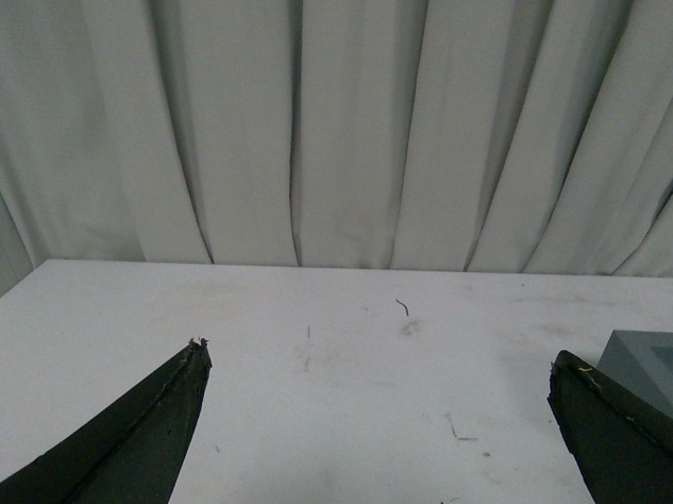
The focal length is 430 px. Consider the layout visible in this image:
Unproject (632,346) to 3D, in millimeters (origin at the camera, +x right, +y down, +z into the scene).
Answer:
(268, 85, 380)

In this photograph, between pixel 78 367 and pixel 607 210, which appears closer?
pixel 78 367

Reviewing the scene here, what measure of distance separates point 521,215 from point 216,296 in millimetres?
412

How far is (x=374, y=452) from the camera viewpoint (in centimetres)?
36.6

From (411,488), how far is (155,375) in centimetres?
32.1

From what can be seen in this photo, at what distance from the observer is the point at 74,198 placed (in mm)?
554

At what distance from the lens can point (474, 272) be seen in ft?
2.028

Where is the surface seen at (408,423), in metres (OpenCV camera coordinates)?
(0.067, 0.160, 0.392)

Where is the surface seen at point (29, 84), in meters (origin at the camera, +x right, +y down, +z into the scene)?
(-0.340, -0.185, 0.467)

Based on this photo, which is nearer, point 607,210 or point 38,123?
point 38,123

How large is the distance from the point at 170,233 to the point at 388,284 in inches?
11.99

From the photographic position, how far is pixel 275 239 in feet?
1.900

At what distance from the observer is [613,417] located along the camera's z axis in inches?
3.07

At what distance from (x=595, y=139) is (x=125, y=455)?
55.7cm

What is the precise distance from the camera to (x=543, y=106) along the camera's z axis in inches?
18.47

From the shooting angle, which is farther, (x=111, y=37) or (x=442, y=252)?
(x=442, y=252)

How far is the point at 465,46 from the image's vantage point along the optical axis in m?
0.429

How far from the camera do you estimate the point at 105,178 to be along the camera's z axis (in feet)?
1.762

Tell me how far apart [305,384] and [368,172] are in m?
0.255

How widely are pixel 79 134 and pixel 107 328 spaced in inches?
9.16

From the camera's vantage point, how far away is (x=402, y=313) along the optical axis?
53.4cm

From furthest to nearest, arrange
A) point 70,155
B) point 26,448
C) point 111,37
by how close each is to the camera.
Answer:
point 70,155, point 111,37, point 26,448

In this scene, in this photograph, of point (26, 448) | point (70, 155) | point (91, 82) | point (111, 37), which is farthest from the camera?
point (70, 155)
